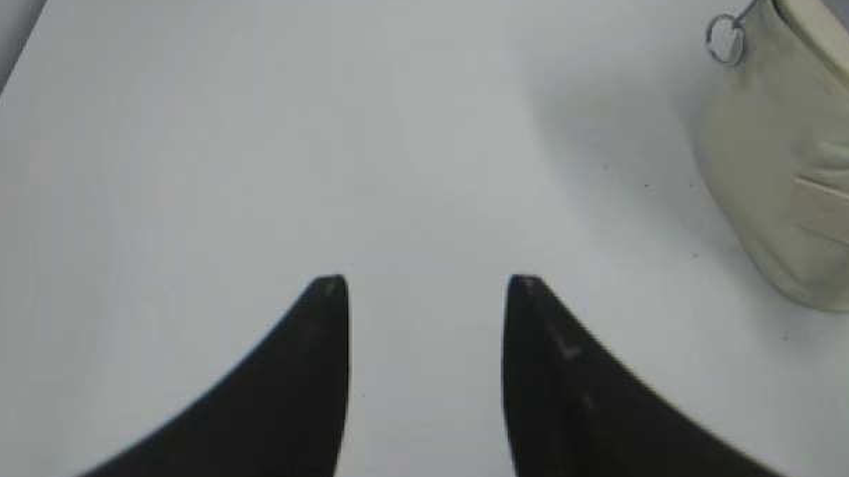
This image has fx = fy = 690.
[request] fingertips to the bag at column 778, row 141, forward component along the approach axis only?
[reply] Close to 24.4 centimeters.
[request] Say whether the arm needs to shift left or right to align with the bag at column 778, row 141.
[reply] Looks like right.
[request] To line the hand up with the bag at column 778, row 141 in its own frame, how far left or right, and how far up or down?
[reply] It's 19.2 centimeters to the right and 6.1 centimeters down.
